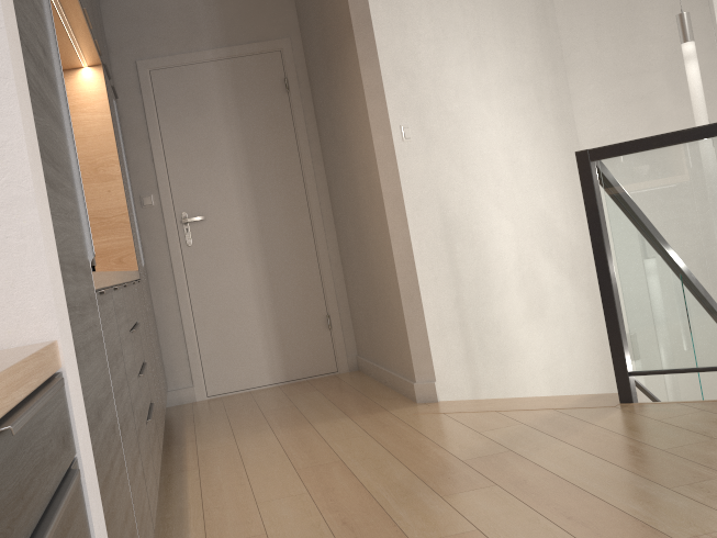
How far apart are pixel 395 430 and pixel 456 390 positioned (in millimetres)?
719

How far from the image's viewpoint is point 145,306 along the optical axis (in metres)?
4.72

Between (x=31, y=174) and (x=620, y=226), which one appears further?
(x=620, y=226)

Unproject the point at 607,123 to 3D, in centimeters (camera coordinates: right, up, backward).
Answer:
(162, 95, -645)

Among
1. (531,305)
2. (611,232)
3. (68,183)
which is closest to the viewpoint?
(68,183)

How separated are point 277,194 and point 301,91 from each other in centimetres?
67

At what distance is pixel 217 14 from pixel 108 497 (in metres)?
4.75

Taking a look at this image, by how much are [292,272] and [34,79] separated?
4412 millimetres

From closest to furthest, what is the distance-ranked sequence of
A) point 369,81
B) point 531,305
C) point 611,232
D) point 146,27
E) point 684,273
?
point 684,273 → point 611,232 → point 369,81 → point 531,305 → point 146,27

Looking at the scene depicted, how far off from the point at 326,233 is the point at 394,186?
1580 mm

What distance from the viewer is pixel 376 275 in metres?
5.12

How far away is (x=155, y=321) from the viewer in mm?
5790

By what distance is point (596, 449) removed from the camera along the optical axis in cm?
327

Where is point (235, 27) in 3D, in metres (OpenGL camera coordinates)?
(-0.77, 1.51, -6.01)

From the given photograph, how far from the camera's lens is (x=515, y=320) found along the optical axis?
5341mm

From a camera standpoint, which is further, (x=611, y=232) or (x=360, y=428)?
(x=360, y=428)

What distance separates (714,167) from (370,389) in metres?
2.31

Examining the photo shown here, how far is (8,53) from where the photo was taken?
54.9 inches

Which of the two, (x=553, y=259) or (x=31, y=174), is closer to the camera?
(x=31, y=174)

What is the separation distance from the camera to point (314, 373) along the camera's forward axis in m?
6.10

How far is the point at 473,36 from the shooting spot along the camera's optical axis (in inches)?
212

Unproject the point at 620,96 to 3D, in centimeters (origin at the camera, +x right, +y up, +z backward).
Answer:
(171, 113, -647)

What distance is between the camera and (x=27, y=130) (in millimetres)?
1448
